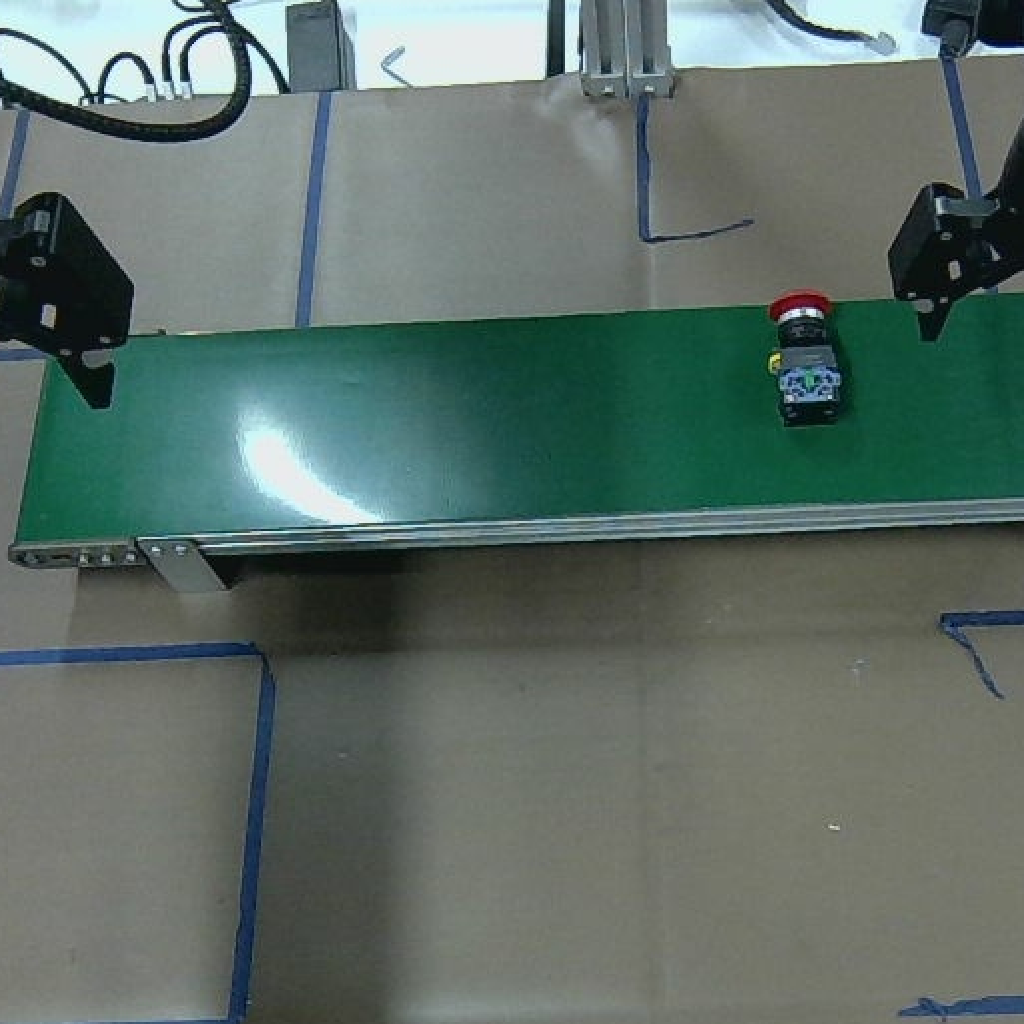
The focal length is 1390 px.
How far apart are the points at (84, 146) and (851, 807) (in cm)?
77.8
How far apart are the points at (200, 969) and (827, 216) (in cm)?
67.0
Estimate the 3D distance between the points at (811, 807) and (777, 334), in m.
0.297
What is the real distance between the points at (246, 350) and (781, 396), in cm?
34.8
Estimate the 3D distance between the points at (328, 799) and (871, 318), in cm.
45.5
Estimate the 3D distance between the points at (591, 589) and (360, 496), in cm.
15.8
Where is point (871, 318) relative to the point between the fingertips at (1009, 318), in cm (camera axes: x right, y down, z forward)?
-4.9, -3.4, 14.0
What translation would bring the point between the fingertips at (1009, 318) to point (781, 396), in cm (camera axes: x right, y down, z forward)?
-10.9, 2.0, 11.6
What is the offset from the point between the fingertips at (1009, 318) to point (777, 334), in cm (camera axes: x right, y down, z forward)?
-11.0, -2.1, 13.0
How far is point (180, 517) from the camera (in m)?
0.861
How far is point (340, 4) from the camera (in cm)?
123.1
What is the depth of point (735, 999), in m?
0.790
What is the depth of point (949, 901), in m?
0.805
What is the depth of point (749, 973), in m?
0.795
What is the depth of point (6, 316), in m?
0.518
